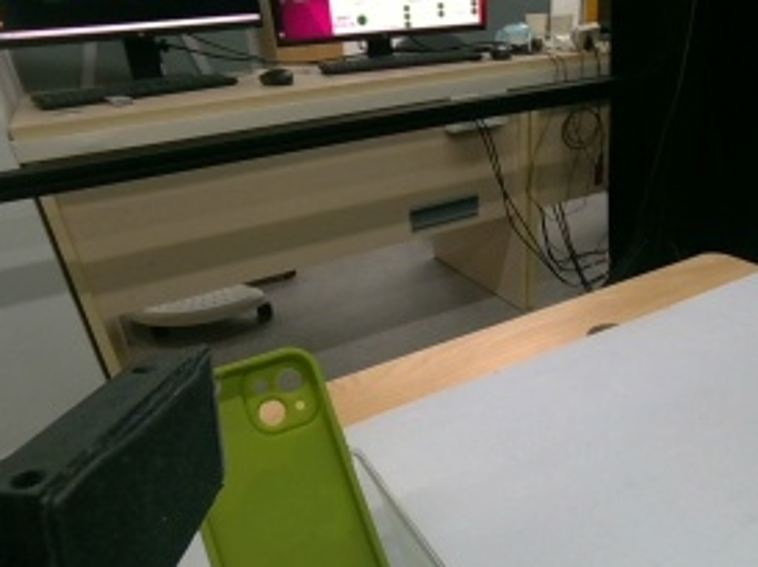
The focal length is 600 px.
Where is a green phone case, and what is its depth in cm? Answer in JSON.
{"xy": [300, 526], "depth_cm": 29.2}
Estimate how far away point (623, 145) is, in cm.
147.5
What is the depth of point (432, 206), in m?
1.613
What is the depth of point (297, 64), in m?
1.736
